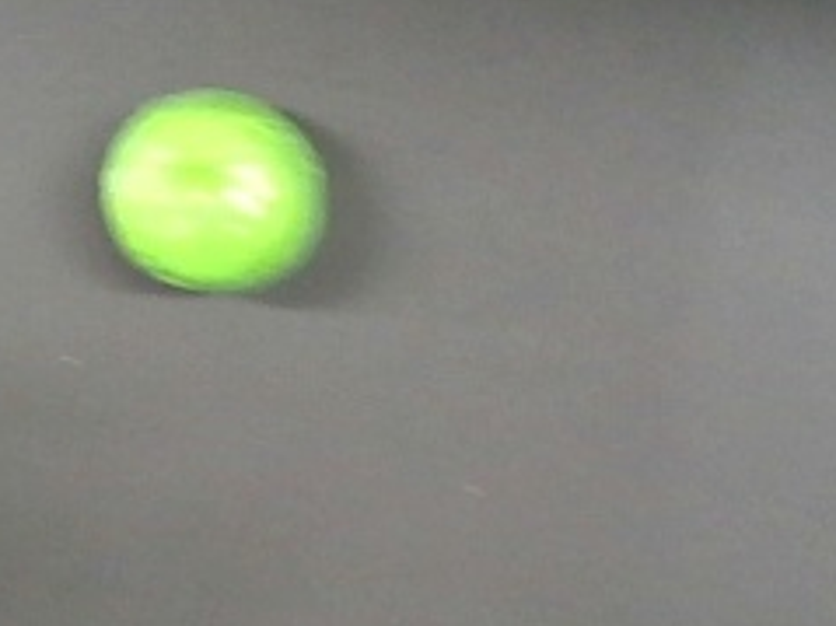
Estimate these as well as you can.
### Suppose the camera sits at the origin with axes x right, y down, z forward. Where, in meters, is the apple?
-0.048, -0.041, 0.449

